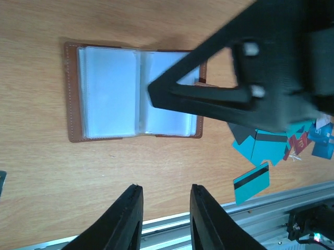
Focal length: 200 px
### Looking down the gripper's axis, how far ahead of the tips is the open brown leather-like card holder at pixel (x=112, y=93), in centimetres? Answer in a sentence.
Only counting the approach direction, the open brown leather-like card holder at pixel (x=112, y=93) is forward of the fingertip plane by 13.8 centimetres.

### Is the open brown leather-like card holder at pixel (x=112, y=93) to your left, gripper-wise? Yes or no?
Yes.

